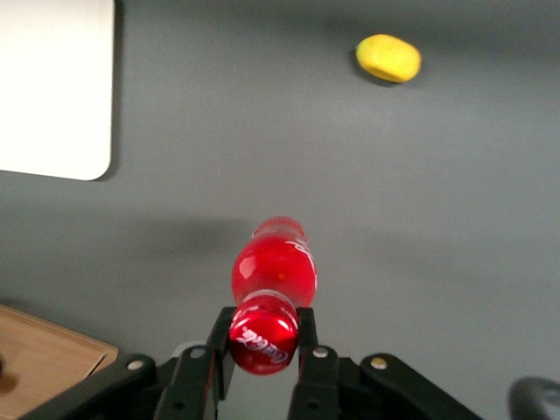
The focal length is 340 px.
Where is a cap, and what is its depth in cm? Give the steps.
Position in the image: (263, 328)
Edge pixels: (263, 290), (263, 374)
Span in the image = 374 − 290 = 84 px
Physical span ≈ 3.2 cm
Distance from the camera = focal length × physical span / span in the image = 340 × 3.2 / 84 = 13.0 cm
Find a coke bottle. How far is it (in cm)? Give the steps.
Position in the image: (273, 273)
Edge pixels: (233, 293), (313, 297)
Span in the image = √((313 − 233)² + (297 − 293)²) = 80 px
Physical span ≈ 4.4 cm
Distance from the camera = focal length × physical span / span in the image = 340 × 4.4 / 80 = 18.7 cm
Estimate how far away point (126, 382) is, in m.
0.097
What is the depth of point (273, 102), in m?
0.483
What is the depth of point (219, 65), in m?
0.468
